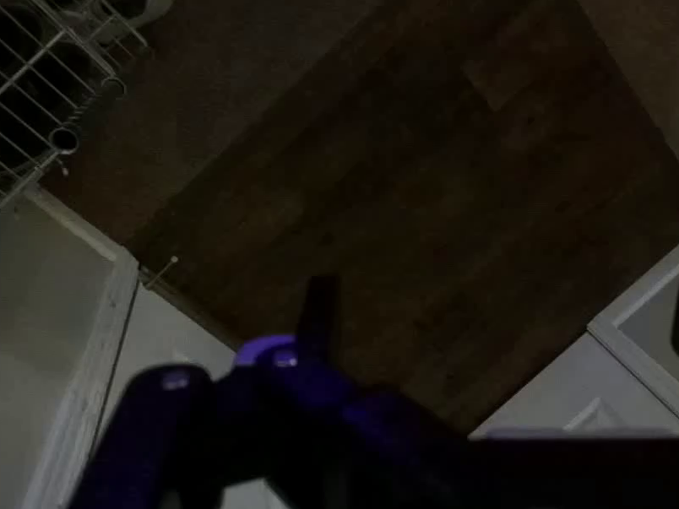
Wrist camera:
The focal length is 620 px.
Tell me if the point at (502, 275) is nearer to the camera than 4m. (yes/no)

Yes

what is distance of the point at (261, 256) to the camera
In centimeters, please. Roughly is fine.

About 165cm

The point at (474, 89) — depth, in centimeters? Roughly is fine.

About 156cm

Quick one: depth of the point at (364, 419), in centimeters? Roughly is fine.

About 9cm

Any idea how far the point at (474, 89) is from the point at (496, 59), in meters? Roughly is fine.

About 0.09m

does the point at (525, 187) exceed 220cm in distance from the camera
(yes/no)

No

